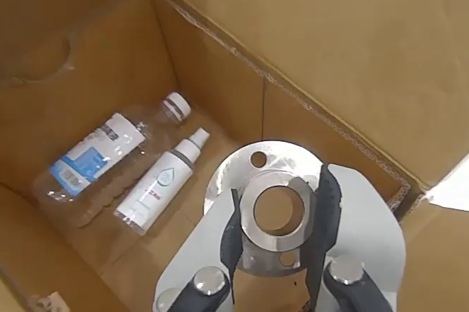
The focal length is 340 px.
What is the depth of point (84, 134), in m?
0.350
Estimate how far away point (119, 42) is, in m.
0.318
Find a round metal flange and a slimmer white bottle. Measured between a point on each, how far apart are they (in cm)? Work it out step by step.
Round metal flange: at (301, 171), depth ≈ 13.3 cm
Slimmer white bottle: at (143, 205), depth ≈ 35.0 cm
Offset across the image ≈ 15.4 cm
Depth offset = 35.0 − 13.3 = 21.7 cm
Distance = √(offset across the image² + depth offset²) = √(15.4² + 21.7²) = 26.6 cm
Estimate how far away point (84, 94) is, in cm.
32.5
